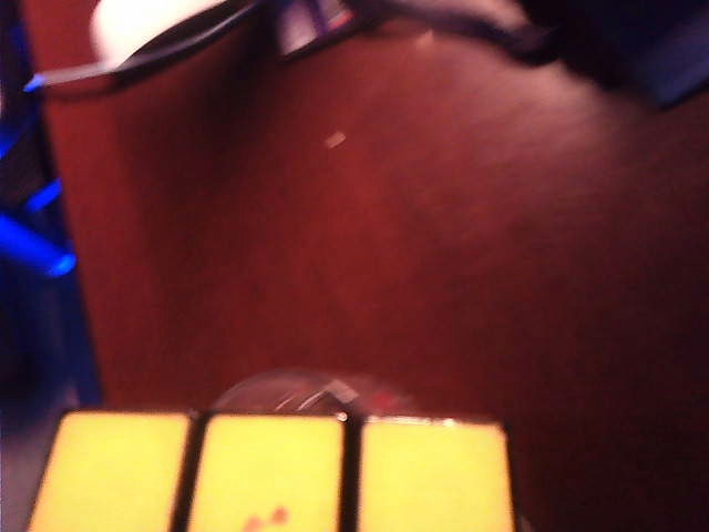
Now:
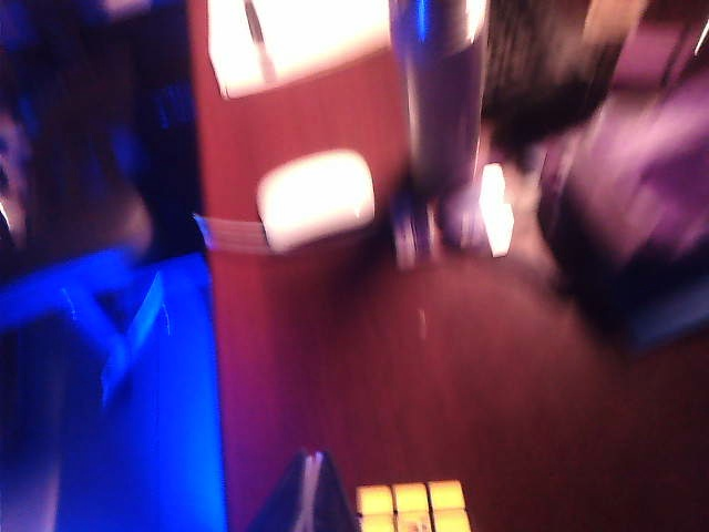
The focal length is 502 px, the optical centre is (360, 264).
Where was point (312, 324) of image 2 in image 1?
[184, 168]
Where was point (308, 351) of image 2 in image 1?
[183, 207]
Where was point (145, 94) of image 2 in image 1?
out of view
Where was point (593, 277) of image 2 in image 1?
[585, 8]
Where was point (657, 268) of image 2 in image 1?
out of view
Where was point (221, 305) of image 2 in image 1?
[62, 166]
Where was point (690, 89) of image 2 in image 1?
out of view
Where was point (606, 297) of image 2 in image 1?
[608, 36]
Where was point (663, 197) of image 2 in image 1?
out of view
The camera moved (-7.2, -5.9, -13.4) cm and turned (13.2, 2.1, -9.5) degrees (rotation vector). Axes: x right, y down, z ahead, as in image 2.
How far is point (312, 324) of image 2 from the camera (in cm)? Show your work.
Same point in image 1: (184, 168)
Lens distortion: small
With the camera's turn undone = (184, 168) rotated by (-13.2, -2.1, 9.5) degrees = (176, 255)
Parallax in x = 176 - 312 = -136 px
Pixels from centre = 176 - 360 = -184 px
Depth = (focal length × move right - pixels from centre × move ahead) / parallax = (502 × (-7.2) - (-184) × (-13.4)) / (-136) = (-3614.4 - 2465.6) / (-136) = -6080 / (-136) = 44.7 cm
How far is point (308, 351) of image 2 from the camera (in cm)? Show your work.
Same point in image 1: (183, 207)
Lens distortion: small
With the camera's turn undone = (183, 207) rotated by (-13.2, -2.1, 9.5) degrees = (166, 292)
Parallax in x = 166 - 308 = -142 px
Pixels from centre = 166 - 360 = -194 px
Depth = (focal length × move right - pixels from centre × move ahead) / parallax = (502 × (-7.2) - (-194) × (-13.4)) / (-142) = (-3614.4 - 2599.6) / (-142) = -6214 / (-142) = 43.8 cm
